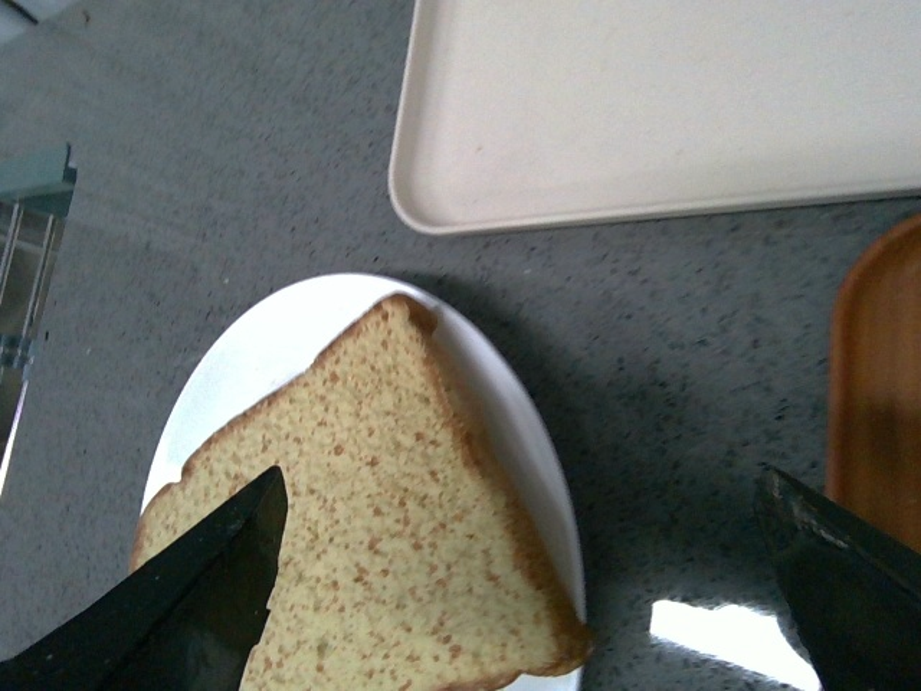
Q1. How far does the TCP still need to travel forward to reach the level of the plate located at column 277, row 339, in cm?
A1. 14.7 cm

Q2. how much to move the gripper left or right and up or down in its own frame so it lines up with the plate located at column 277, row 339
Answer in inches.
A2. Left: 3.6 in / down: 2.1 in

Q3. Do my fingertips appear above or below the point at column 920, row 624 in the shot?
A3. Above

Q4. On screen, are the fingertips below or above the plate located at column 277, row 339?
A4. Below

